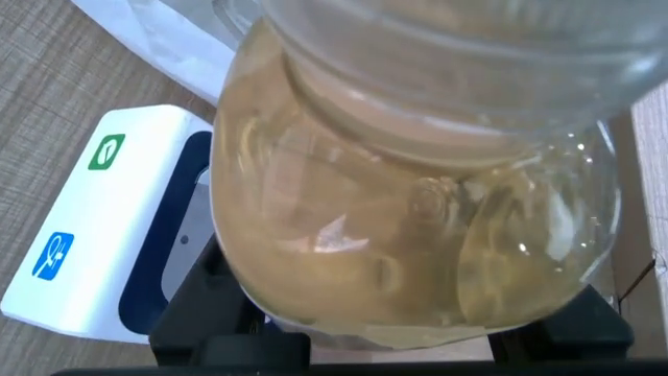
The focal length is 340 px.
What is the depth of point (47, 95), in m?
0.140
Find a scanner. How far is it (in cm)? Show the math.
Location: (115, 235)
Edge pixels: (68, 334), (190, 113)
Size in the image = √((190 − 68)² + (334 − 113)²) = 252 px
Real size ≈ 8.4 cm
Distance from the camera = focal length × real size / size in the image = 340 × 8.4 / 252 = 11.3 cm
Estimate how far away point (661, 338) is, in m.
0.199
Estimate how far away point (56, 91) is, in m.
0.143
